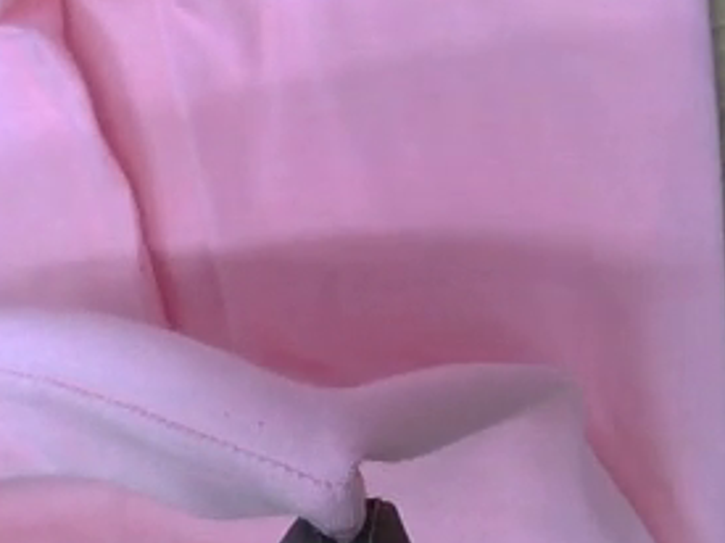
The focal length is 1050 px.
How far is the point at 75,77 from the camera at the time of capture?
25.0 cm

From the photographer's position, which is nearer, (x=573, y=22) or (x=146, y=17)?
(x=573, y=22)

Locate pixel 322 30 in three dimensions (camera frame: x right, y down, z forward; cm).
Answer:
(-0.8, -5.0, 22.7)

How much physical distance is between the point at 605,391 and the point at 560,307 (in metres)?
0.020

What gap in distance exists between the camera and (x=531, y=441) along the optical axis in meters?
0.212

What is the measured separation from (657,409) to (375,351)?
0.209 feet

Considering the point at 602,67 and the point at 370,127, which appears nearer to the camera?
the point at 602,67

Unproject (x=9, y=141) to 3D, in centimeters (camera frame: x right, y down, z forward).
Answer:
(-8.6, -3.1, 26.2)

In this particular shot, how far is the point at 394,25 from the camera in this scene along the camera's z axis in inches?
8.69

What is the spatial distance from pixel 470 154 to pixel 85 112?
0.093 meters

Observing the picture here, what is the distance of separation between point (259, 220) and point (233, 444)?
94 mm

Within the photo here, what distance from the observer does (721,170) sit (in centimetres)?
20.3

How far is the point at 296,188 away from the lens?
237 mm

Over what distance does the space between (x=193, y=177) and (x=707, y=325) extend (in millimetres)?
119

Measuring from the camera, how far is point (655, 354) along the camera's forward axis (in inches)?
8.42

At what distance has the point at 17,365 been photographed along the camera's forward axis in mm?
181

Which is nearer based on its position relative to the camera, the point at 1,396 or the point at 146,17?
the point at 1,396

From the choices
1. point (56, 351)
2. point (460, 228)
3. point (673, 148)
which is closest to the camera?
point (56, 351)

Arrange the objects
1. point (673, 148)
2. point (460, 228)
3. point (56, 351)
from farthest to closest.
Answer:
1. point (460, 228)
2. point (673, 148)
3. point (56, 351)

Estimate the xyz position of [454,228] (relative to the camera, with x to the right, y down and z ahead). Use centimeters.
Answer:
(2.0, -0.9, 22.5)

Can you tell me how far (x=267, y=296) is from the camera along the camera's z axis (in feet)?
0.803

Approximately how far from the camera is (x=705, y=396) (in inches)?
8.35

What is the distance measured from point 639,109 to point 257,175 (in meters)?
0.085
